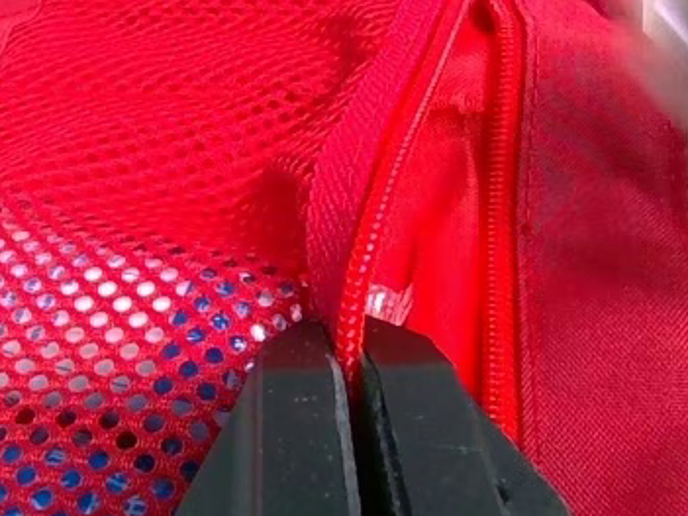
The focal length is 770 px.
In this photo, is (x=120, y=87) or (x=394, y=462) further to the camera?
(x=120, y=87)

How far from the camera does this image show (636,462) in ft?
0.367

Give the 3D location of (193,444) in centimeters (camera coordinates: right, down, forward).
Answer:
(-1.8, 2.2, 9.0)

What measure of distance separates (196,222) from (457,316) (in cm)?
4.2

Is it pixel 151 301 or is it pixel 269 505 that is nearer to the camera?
pixel 269 505

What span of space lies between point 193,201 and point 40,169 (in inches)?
1.10

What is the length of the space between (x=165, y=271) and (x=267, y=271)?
14 mm

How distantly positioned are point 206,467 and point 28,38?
0.119 metres

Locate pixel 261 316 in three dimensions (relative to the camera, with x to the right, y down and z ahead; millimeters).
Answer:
(-11, 8, 100)

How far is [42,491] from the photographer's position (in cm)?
8.7

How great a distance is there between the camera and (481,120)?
0.135 metres

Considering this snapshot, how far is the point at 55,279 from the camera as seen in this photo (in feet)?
0.340

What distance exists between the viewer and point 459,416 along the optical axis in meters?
0.069

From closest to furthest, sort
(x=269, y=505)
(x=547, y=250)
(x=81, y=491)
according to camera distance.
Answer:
(x=269, y=505) → (x=81, y=491) → (x=547, y=250)

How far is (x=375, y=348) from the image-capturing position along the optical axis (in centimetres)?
7.9

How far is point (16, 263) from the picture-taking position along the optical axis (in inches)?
4.16

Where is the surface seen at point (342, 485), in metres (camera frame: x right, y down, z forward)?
(0.000, 0.018, 0.063)

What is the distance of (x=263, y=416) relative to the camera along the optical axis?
68 mm

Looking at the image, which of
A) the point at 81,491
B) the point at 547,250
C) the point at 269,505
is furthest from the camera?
the point at 547,250

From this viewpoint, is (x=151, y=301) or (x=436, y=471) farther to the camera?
(x=151, y=301)

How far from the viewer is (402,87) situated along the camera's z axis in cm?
12.1

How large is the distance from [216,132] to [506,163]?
49 mm

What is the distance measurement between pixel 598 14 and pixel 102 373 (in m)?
0.125
